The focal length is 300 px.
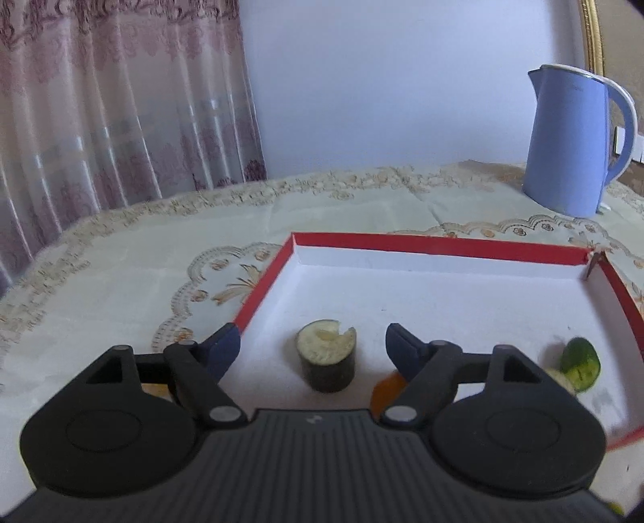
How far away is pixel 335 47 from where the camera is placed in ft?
2.805

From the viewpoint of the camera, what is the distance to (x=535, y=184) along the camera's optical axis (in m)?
0.374

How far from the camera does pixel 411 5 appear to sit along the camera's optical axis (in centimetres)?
68.0

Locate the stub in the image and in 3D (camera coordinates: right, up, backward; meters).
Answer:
(327, 355), at (0.006, -0.055, -0.160)

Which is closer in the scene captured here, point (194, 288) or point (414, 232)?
point (194, 288)

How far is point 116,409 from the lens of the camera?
0.053 m

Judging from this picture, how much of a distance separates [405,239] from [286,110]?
0.978 metres

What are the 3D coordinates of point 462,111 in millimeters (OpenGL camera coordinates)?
(487, 482, -833)

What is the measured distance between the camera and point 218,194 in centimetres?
49.7

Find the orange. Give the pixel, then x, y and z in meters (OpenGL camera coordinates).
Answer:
[387,392], at (0.035, -0.066, -0.132)

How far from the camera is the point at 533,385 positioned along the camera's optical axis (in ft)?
0.196

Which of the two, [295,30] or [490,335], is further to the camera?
[295,30]

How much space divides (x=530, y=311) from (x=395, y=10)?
98.6cm

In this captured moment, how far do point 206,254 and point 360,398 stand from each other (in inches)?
9.52

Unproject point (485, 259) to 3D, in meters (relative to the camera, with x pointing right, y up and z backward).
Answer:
(0.152, -0.003, -0.240)

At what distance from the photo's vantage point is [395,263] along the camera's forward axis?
0.264m

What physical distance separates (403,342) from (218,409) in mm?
89

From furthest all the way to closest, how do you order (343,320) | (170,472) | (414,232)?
(414,232), (343,320), (170,472)

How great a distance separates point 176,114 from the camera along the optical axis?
0.799 metres
